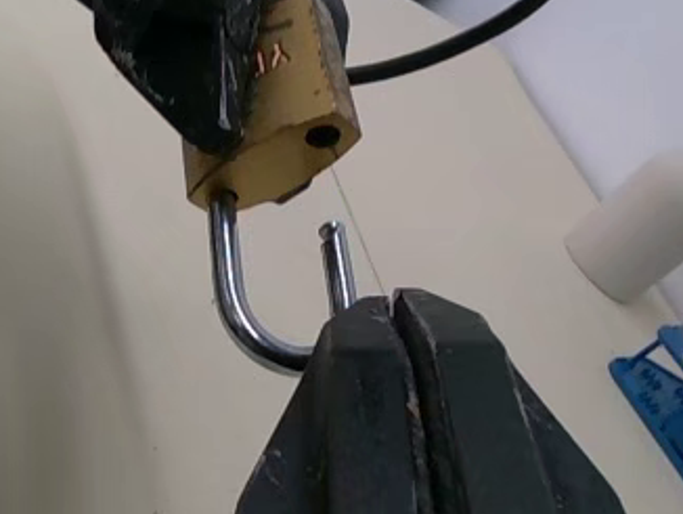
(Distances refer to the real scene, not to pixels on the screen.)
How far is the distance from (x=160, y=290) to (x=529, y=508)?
0.842 ft

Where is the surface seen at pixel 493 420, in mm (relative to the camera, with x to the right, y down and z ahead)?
(13, 14, 71)

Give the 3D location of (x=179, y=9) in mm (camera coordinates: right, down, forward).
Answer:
(-21, -32, 105)

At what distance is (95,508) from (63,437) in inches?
0.92

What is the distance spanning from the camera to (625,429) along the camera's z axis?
53.2 cm

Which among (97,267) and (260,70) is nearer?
(260,70)

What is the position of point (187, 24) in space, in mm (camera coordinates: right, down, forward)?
(-20, -30, 106)

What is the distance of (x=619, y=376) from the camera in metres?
0.566

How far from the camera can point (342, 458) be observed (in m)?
0.067

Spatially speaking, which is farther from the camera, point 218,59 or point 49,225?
point 49,225

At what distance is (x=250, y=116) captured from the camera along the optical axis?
0.367 ft

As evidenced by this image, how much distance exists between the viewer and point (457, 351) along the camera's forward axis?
0.077 m

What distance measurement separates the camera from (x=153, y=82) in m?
0.107

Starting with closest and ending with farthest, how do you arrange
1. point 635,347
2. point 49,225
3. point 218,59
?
point 218,59 < point 49,225 < point 635,347

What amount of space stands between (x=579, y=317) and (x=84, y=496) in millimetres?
440

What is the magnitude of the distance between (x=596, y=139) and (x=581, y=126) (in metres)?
0.022

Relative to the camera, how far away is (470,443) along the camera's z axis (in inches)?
2.69

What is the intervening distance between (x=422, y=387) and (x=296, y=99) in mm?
51

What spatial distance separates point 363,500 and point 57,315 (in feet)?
0.737

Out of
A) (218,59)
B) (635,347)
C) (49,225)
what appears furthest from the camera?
(635,347)

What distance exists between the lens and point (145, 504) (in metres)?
0.242

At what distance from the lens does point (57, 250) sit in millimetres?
287
